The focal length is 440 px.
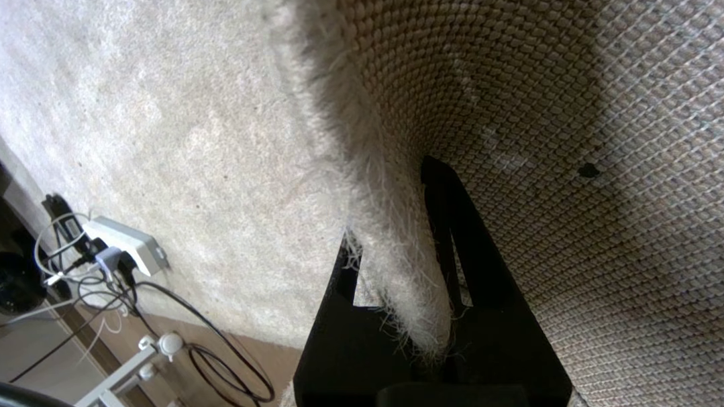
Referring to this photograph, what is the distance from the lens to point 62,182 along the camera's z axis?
2.584ft

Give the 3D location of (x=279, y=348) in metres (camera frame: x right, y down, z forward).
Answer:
(-0.113, 0.199, 0.600)

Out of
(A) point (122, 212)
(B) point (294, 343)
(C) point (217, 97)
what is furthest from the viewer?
(A) point (122, 212)

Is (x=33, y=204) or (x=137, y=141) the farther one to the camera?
(x=33, y=204)

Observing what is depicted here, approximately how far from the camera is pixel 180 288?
71.6 cm

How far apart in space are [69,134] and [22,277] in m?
0.95

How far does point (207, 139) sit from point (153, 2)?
11.9cm

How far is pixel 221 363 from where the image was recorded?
32.81 inches

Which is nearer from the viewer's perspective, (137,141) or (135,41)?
(135,41)

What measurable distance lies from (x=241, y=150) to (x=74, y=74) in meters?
0.28

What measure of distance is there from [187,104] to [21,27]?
0.32 m

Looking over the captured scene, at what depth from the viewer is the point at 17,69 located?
0.62 m

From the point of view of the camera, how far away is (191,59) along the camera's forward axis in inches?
13.71

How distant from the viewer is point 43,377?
5.362 feet

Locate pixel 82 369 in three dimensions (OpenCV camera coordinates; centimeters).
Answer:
(-107.8, 64.1, 169.9)

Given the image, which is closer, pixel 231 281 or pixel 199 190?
pixel 199 190

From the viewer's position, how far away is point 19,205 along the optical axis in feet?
3.79

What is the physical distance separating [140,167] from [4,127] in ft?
1.68

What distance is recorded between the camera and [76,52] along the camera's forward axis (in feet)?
1.54

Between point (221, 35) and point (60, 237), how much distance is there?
0.82 m

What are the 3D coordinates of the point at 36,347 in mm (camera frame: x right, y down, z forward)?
(-1212, 538, 1640)

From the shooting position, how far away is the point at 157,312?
89.9cm

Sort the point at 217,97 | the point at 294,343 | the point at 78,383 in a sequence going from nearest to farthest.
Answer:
the point at 217,97 → the point at 294,343 → the point at 78,383
